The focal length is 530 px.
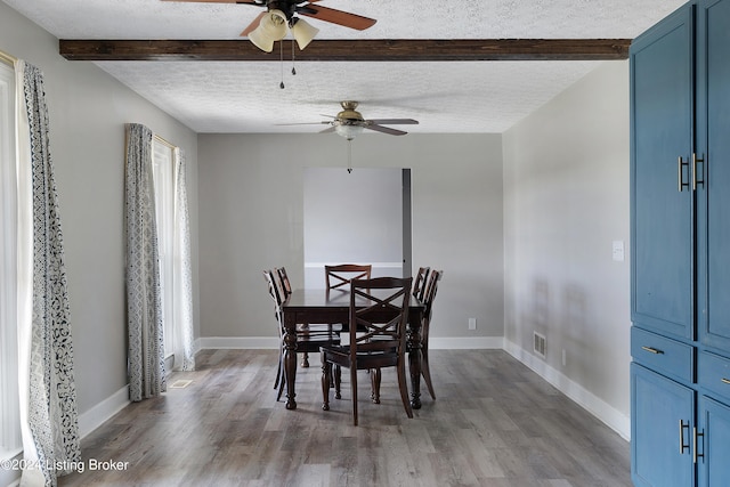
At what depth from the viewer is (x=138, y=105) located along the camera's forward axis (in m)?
4.34

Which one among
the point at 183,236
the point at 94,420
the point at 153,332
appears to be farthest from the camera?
the point at 183,236

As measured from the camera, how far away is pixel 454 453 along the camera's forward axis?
3066mm

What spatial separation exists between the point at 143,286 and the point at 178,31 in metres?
1.98

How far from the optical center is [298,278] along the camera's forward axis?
6141 mm

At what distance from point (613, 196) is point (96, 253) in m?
3.48

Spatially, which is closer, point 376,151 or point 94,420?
point 94,420

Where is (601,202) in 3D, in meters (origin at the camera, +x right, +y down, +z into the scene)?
(1.64, -0.28, 3.65)

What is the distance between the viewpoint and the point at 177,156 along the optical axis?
5.13 metres

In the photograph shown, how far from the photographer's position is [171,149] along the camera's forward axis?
5168 millimetres

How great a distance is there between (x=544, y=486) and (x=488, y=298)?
11.8ft

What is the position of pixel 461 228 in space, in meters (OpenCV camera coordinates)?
(1.12, -0.17, 6.13)

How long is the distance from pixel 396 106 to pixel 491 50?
1692mm

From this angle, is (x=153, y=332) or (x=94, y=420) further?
(x=153, y=332)

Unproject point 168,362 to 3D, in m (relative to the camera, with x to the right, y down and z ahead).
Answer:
(-1.86, 1.12, 5.00)

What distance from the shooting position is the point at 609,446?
315 centimetres

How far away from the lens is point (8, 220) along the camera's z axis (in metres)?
2.72

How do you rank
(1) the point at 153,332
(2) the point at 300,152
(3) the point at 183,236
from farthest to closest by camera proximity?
1. (2) the point at 300,152
2. (3) the point at 183,236
3. (1) the point at 153,332

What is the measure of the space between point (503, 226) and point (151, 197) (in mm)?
3811

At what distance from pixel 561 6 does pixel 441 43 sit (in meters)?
0.71

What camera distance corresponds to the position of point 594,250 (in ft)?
12.3

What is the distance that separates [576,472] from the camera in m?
2.79

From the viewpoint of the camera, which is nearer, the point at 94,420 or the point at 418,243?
the point at 94,420
